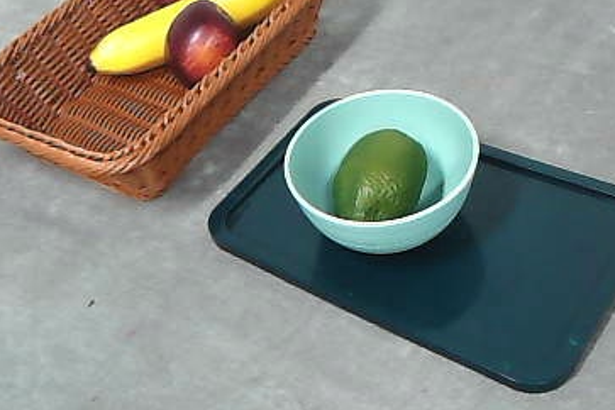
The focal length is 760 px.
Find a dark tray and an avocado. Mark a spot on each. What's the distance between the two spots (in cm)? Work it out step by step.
Dark tray: pixel (554, 299), depth ≈ 45.2 cm
Avocado: pixel (380, 177), depth ≈ 46.7 cm
Gap across the image ≈ 12.7 cm
Depth gap = 46.7 - 45.2 = 1.5 cm
Distance = sqrt(gap across the image^2 + depth gap^2) = sqrt(12.7^2 + 1.5^2) = 12.8 cm
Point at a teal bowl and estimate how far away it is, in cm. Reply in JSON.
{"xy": [436, 216], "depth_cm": 43.8}
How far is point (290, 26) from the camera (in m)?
0.592
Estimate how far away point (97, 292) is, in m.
0.514
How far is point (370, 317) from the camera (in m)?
0.464
